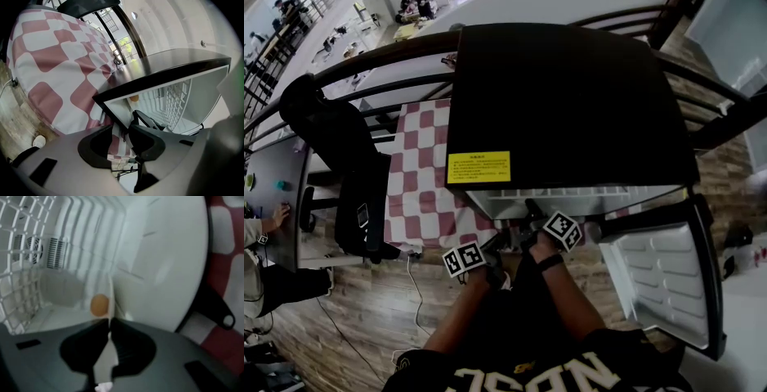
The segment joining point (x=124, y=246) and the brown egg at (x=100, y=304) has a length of 0.141 m.
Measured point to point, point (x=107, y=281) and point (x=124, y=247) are 0.108 m apart.
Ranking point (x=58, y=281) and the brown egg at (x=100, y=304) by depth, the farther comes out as point (x=58, y=281).
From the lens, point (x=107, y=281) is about 0.228 m away.
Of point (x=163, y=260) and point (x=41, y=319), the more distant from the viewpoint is point (x=41, y=319).
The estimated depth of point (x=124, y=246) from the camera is 0.161 m.
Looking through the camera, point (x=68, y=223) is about 0.120 m away.
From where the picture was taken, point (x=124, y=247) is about 0.161 m away.
